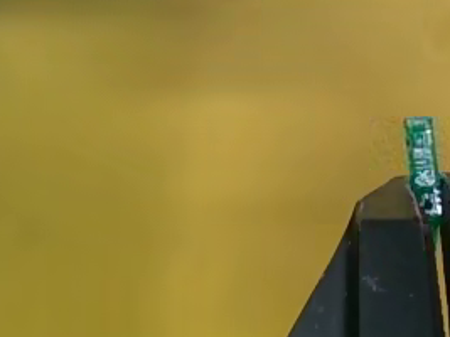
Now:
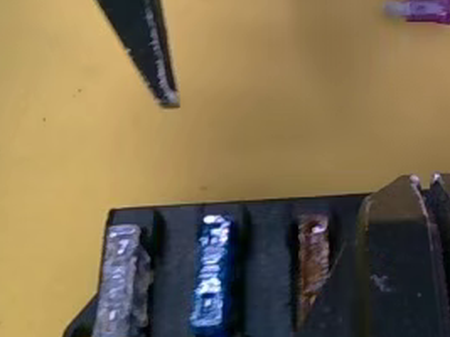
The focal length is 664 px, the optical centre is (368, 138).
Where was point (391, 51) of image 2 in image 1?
hidden
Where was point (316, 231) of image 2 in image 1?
out of view
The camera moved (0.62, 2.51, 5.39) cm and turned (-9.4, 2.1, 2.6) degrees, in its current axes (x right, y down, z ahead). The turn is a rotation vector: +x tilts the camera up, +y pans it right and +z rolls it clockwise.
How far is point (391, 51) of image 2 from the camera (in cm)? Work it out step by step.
Same point in image 1: hidden, so can't triangulate
Estimated depth: about 17.7 cm
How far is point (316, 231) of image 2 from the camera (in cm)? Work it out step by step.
Same point in image 1: out of view, so can't triangulate
Estimated depth: about 12.1 cm
